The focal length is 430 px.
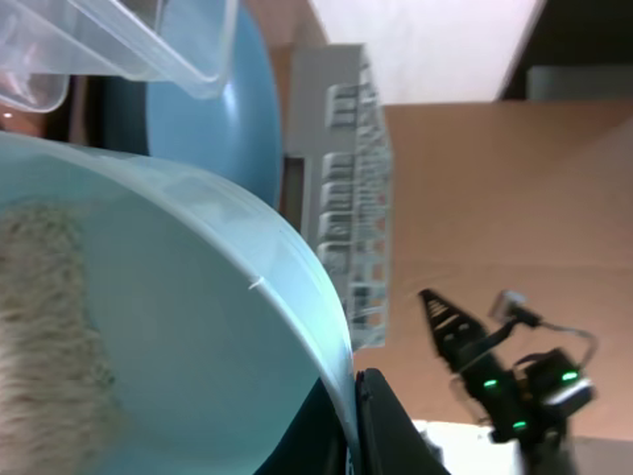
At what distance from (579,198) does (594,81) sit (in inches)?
12.04

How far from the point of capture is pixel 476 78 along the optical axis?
0.97 m

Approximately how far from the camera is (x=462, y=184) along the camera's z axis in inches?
41.95

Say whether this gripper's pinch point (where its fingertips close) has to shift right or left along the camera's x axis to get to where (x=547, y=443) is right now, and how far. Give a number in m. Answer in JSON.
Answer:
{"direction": "right", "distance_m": 0.267}

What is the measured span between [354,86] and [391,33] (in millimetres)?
282

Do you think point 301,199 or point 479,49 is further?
point 479,49

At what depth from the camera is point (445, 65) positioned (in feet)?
2.97

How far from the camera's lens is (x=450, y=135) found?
1076 millimetres

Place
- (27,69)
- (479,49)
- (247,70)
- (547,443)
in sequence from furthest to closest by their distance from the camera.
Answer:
(479,49) → (547,443) → (247,70) → (27,69)

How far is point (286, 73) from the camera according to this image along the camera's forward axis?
0.58 meters

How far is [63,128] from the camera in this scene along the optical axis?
0.763 feet

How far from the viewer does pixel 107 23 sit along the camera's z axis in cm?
13.4

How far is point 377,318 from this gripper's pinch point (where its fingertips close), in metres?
0.89

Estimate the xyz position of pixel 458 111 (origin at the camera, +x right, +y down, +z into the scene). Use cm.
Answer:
(36.5, -32.3, 107.5)

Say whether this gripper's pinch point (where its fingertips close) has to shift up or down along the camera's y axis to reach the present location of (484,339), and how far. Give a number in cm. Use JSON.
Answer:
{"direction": "down", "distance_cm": 8.9}

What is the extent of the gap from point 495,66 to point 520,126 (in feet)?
0.67

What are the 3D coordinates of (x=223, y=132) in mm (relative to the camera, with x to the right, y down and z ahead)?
(-82, -93, 388)

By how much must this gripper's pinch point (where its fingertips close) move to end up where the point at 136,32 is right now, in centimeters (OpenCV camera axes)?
(-6.3, -9.9, 4.5)

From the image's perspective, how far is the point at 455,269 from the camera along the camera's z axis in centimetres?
105.9

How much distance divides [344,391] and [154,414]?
85 millimetres

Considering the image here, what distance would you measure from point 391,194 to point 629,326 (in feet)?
2.15

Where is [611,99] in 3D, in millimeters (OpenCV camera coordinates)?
(729, -341, 1003)

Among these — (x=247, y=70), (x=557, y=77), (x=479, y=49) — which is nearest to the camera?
(x=247, y=70)

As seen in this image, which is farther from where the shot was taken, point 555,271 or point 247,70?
point 555,271

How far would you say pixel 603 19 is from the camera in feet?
2.95

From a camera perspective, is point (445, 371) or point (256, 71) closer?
point (256, 71)

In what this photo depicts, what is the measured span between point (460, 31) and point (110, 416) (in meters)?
0.84
